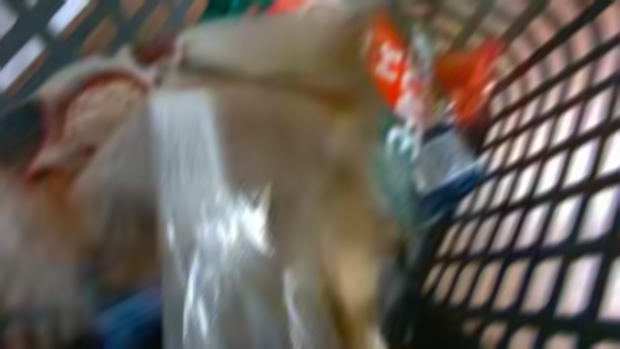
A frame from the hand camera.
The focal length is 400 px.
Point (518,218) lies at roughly 8 inches from the camera.
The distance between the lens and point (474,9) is 12 inches.
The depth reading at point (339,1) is 10 inches.
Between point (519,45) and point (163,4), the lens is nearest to point (163,4).
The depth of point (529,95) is 11 inches.
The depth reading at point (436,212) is 11 inches.
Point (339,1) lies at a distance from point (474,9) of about 5 inches.
